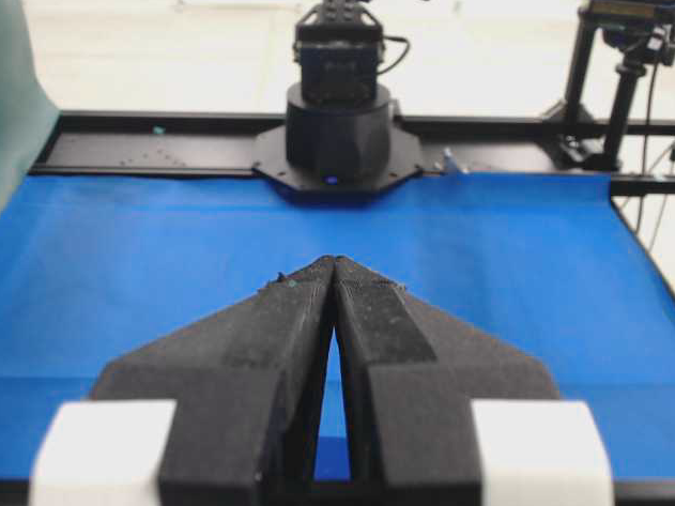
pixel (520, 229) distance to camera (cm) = 72.0
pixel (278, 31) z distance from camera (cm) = 312.9
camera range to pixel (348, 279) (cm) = 14.0
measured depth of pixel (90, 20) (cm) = 323.8
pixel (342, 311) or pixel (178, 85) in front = pixel (342, 311)
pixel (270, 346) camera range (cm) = 10.1
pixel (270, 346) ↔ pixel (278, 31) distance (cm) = 321.1
